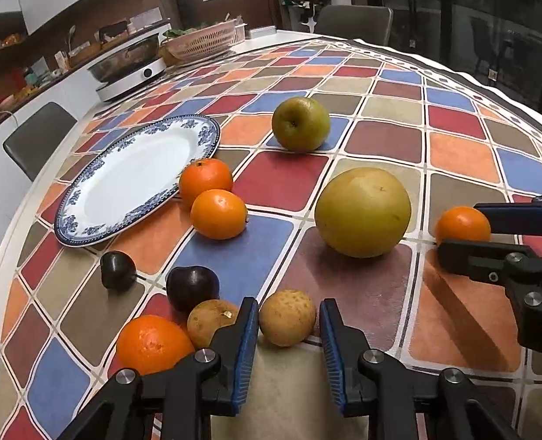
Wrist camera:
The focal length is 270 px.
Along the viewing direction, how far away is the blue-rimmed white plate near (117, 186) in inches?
10 inches.
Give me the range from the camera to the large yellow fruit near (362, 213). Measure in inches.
5 inches.
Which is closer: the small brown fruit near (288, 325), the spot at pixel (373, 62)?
The small brown fruit near (288, 325).
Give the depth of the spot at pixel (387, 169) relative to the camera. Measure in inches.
8 inches.
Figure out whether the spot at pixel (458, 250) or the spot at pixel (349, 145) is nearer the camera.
The spot at pixel (458, 250).
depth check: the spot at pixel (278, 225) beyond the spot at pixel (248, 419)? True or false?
True.
